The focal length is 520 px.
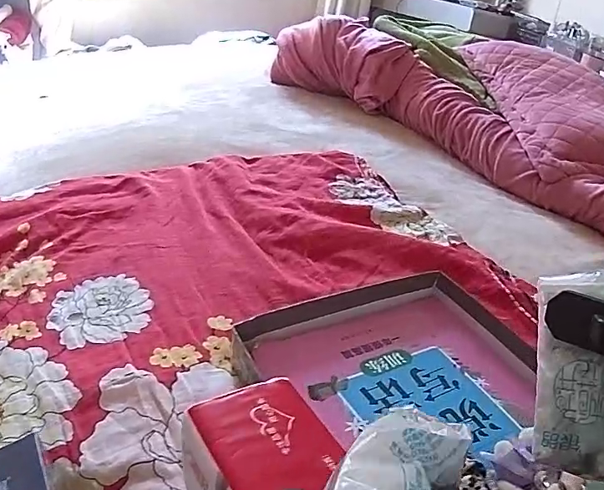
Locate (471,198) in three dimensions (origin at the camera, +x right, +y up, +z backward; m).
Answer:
(0.262, 0.081, -0.779)

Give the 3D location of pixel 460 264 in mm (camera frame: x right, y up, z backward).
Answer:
(174, -18, -548)

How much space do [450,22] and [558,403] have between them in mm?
2885

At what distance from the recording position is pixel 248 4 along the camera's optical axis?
2884 millimetres

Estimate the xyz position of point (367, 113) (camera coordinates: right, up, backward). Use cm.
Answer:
(13.7, 29.7, -111.2)

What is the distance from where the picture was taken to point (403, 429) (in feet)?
0.362

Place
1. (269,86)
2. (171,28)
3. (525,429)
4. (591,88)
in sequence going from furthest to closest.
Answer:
(171,28)
(269,86)
(591,88)
(525,429)

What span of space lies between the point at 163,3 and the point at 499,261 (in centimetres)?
273.0

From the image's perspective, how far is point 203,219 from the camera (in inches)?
24.34

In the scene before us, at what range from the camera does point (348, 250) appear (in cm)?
56.3

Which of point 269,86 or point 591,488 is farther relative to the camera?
point 269,86

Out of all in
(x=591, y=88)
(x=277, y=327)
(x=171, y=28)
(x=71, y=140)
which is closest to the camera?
(x=277, y=327)

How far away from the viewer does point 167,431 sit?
0.339 metres

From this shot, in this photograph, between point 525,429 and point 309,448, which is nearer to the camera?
point 309,448

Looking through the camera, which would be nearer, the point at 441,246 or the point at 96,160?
the point at 441,246

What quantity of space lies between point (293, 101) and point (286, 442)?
3.241 feet

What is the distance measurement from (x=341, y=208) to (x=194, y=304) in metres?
0.250

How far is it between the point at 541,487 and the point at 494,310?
0.788 ft

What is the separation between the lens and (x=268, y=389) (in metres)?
0.279

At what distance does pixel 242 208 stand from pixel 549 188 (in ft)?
1.601

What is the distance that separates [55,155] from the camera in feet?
2.642

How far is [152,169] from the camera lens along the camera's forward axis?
0.758m

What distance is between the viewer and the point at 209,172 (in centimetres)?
72.4
